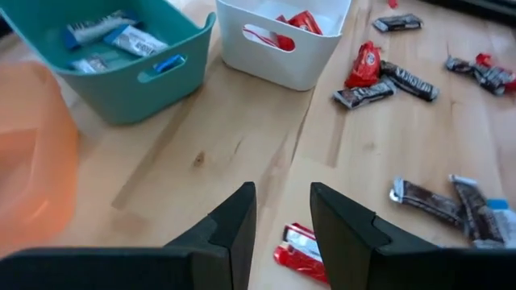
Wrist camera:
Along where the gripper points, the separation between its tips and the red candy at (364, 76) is 9.1 inches.
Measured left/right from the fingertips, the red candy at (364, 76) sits 4.6 inches to the right.
